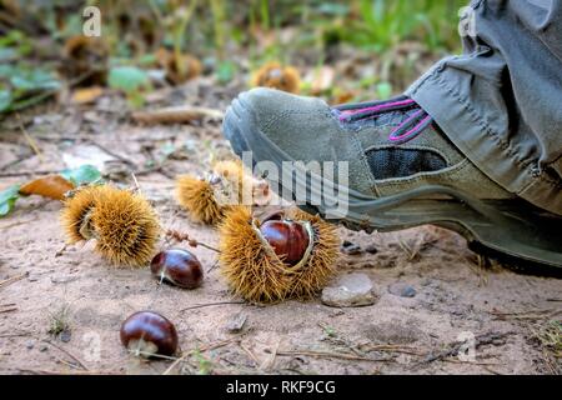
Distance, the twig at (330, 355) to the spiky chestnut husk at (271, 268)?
Somewhere around 2.5 in.
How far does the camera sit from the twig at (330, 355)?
Approximately 19.9 in.
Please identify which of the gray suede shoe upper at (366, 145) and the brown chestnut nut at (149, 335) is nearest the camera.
The closer one is the brown chestnut nut.
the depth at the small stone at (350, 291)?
The small stone at (350, 291) sits about 21.9 in away.
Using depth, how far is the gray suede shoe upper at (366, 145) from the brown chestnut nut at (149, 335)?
About 7.3 in apart.
